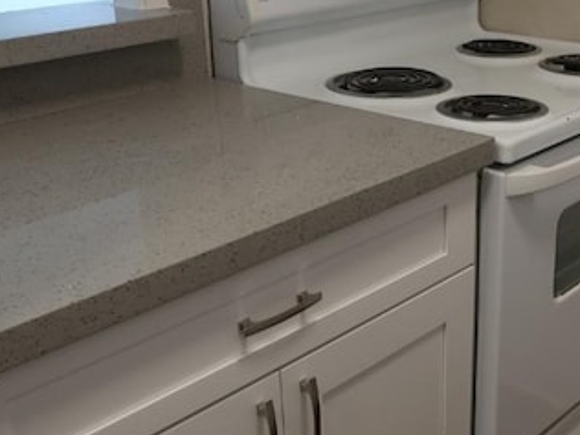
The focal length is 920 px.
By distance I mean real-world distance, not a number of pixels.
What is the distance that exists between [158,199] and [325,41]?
795mm

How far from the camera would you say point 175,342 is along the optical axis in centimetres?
101

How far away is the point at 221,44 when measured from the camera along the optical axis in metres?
1.72

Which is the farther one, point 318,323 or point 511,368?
point 511,368

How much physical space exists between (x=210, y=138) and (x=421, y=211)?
0.33m

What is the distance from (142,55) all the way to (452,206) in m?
0.64

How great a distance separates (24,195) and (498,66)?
100 centimetres

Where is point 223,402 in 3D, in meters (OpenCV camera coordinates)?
(-0.08, 0.21, 1.07)

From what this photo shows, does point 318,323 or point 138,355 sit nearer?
point 138,355

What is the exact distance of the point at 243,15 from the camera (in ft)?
5.38

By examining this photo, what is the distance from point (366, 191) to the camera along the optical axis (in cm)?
114

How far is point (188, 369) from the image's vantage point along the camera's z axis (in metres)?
1.03

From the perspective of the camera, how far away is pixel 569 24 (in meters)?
1.93

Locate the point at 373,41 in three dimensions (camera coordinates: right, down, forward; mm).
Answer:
(171, -359, 1898)

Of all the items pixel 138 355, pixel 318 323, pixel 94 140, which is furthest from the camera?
pixel 94 140

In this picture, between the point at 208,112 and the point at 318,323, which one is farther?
the point at 208,112

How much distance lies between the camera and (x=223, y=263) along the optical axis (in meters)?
0.99

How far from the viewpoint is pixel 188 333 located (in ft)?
3.34

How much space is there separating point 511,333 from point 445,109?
1.22 feet

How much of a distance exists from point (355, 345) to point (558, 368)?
1.73 ft

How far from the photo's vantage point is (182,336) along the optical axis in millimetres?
1015

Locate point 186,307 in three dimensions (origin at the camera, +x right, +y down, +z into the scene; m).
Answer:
(-0.11, 0.10, 1.00)

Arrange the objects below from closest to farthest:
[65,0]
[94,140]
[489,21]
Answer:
[94,140] < [489,21] < [65,0]
